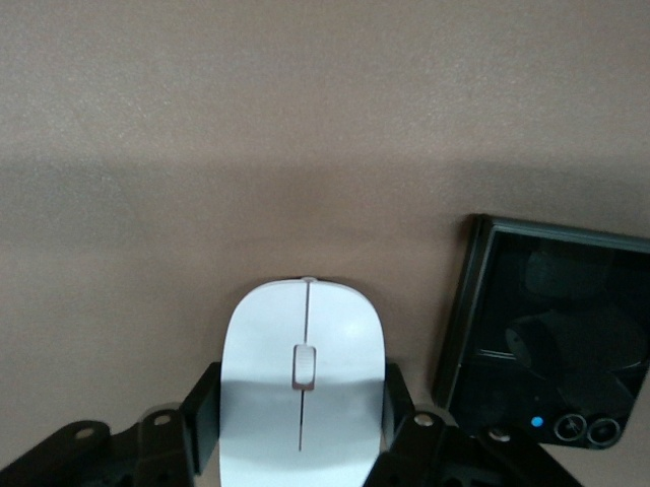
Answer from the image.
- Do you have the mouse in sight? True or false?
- True
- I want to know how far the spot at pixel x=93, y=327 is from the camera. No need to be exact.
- 0.14 metres.
